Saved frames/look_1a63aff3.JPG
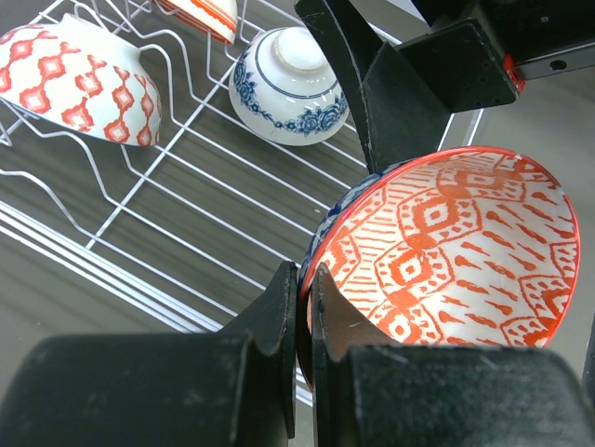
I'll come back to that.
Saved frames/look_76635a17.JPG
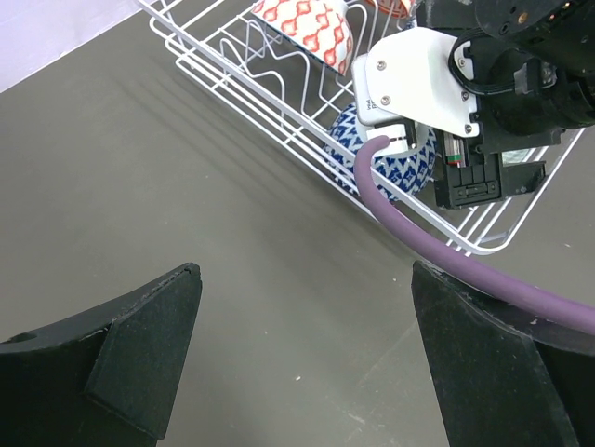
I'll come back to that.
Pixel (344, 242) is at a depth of 0.370 metres.
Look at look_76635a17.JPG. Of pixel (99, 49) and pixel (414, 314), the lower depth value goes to pixel (414, 314).
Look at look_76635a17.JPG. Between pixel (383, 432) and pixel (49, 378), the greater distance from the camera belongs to pixel (383, 432).
